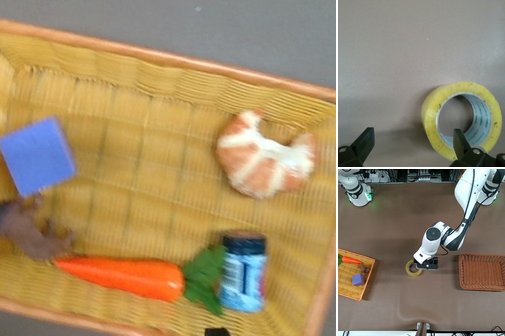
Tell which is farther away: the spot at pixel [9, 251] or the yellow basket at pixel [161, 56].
The spot at pixel [9, 251] is deeper.
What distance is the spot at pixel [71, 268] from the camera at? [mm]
The depth is 486 mm.
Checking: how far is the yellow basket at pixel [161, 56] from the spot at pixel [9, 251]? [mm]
About 276 mm.
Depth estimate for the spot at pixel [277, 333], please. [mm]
Maybe 502 mm.
